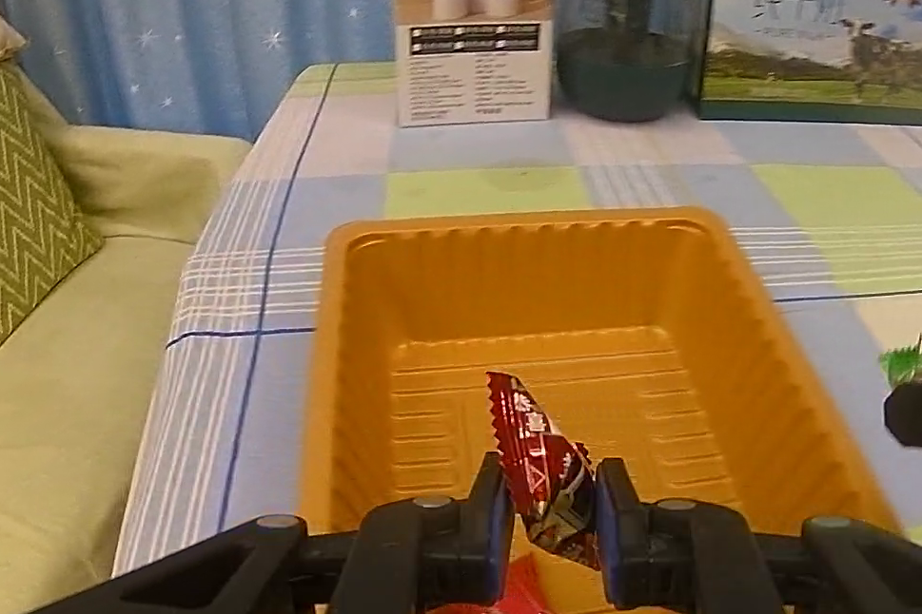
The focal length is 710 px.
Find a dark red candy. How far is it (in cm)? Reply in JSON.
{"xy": [541, 469], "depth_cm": 13.5}
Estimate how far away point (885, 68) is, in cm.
64.0
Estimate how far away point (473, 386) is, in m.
0.370
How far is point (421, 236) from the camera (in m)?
0.365
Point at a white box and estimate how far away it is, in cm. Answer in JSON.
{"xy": [472, 15], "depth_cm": 55.5}
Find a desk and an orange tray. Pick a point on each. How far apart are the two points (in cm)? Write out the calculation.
Desk: at (861, 193), depth ≈ 55.5 cm
Orange tray: at (529, 249), depth ≈ 38.0 cm
Difference in the image plane ≈ 27.6 cm
Depth difference = 55.5 - 38.0 = 17.5 cm
Distance = sqrt(difference in the image plane^2 + depth difference^2) = sqrt(27.6^2 + 17.5^2) = 32.7 cm
